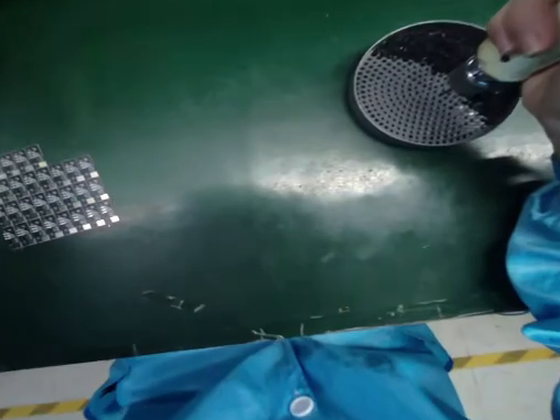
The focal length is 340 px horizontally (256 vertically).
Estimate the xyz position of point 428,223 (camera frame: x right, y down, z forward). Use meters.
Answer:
(0.110, 0.013, 0.281)

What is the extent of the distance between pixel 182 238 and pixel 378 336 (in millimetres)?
307

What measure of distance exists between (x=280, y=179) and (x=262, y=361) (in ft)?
0.766

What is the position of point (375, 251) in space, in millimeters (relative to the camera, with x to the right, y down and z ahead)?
(71, 42, 279)

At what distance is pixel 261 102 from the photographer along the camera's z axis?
0.879 ft

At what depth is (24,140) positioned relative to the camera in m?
0.255

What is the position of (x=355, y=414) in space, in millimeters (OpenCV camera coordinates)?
(51, 193, 259)

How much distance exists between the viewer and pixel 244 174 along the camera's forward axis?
10.58 inches

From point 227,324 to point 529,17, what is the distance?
292mm

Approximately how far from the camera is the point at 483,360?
1.120 meters

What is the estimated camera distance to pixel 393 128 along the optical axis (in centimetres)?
26.6

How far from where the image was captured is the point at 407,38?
0.861 ft

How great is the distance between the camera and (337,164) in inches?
10.80

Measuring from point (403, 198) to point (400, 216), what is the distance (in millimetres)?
18

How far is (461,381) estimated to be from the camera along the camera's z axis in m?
1.116

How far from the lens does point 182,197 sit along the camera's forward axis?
0.874 ft
